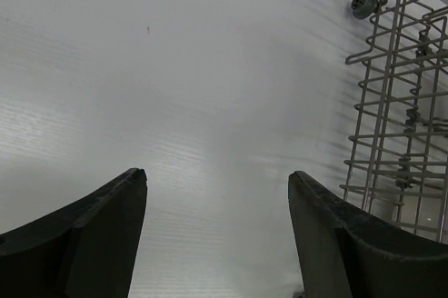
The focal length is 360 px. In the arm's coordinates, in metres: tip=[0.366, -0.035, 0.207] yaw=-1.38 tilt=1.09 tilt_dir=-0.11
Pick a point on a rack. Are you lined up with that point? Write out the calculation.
Rack: pixel (404, 111)
Going straight down, the gripper lands at: (118, 178)
Gap right in the picture ≈ 0.378 m
Gap up in the picture ≈ 0.092 m
Picture right, in the arm's axes = (cos(yaw), sin(yaw)) = (cos(-1.38), sin(-1.38)) = (0.190, -0.982)
Picture up, in the arm's axes = (-sin(yaw), cos(yaw)) = (0.982, 0.190)
Move = gap right × picture right + gap up × picture up = 0.378 × (0.190, -0.982) + 0.092 × (0.982, 0.190) = (0.162, -0.354) m
New position = tip + move = (0.366, -0.035) + (0.162, -0.354) = (0.528, -0.389) m
Distance to move = √(0.162² + (-0.354)²) = 0.389 m
Lined up (within 0.02 m)? 0.389 ≥ 0.02, so no
